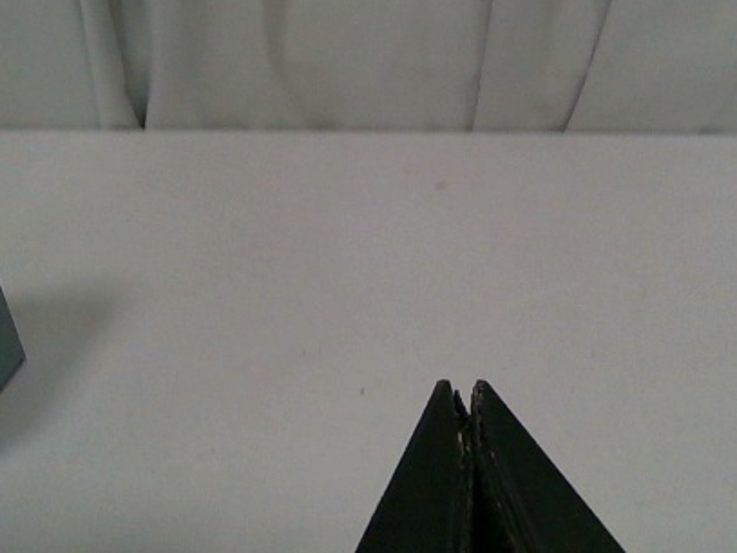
- Which is farther out, point column 191, row 392 or point column 187, row 495?
- Point column 191, row 392.
- Length of the straight line joining point column 35, row 107 and point column 191, row 392?
- 351 millimetres.
- Can you tell if point column 404, row 173 is more than 400 millimetres away from the camera?
- Yes.
- is the camera less than 1000 millimetres away from point column 261, row 31
- Yes.
- Please determine how far apart point column 261, row 31 and point column 180, row 481 are.
- 348 millimetres.
- distance camera point column 212, row 323
- 398 millimetres.
- How far is point column 35, row 107 from where the picture was taken?
- 583 millimetres.
- Looking at this photo, what's the depth of point column 180, row 481?
- 313 millimetres.
